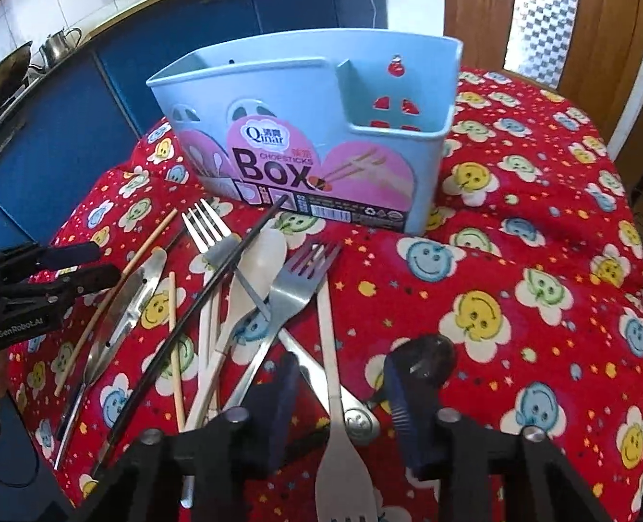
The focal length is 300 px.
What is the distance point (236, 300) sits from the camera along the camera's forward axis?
159 millimetres

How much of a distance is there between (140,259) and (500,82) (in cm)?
45.6

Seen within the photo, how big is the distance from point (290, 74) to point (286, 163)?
0.057 m

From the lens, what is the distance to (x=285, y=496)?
104 millimetres

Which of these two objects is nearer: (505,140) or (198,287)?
(198,287)

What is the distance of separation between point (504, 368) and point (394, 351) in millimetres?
59

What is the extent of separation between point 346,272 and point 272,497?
0.126 meters

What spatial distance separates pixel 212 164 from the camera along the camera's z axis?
7.56 inches

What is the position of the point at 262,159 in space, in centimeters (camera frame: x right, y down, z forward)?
(-3.5, -6.1, 16.6)

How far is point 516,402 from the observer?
108 millimetres

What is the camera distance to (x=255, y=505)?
0.102 meters

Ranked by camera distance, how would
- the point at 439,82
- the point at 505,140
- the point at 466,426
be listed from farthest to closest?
1. the point at 505,140
2. the point at 439,82
3. the point at 466,426

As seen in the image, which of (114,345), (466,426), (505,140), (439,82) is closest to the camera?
(466,426)

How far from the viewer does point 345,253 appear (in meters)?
0.172

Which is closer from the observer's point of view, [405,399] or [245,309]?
[405,399]

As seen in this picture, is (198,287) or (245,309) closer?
(245,309)

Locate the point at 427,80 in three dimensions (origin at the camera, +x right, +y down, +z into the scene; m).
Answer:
(0.059, -0.107, 0.141)

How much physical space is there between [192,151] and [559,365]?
0.882 ft

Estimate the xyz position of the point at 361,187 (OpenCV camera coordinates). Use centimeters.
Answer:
(2.2, -4.1, 16.0)

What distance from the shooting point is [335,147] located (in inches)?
5.58

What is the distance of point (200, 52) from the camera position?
173 millimetres

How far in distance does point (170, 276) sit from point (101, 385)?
96mm

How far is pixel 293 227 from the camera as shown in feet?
0.624
